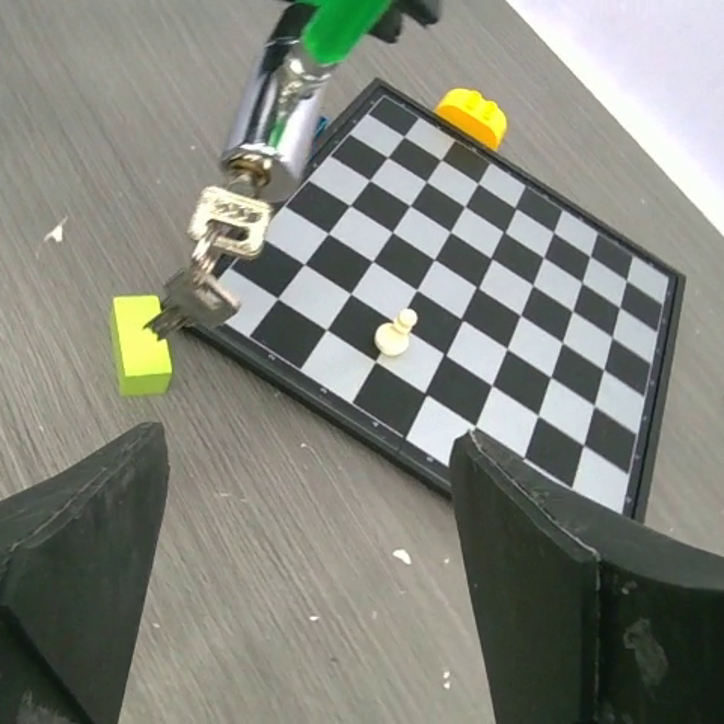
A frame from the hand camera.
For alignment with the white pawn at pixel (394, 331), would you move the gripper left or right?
right

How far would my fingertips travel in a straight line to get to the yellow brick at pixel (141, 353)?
21.8 centimeters

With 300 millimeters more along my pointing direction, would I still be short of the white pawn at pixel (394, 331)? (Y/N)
N

